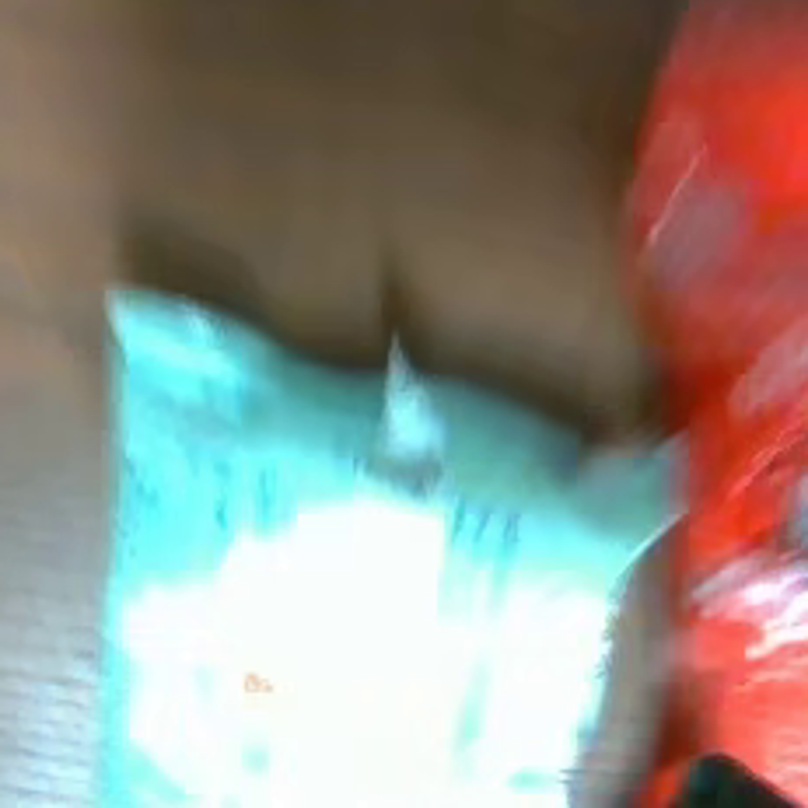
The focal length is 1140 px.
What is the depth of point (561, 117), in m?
0.169
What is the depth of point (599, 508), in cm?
15.1
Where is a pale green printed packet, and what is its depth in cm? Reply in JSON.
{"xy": [376, 550], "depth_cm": 15.1}
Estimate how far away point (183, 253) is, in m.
0.175
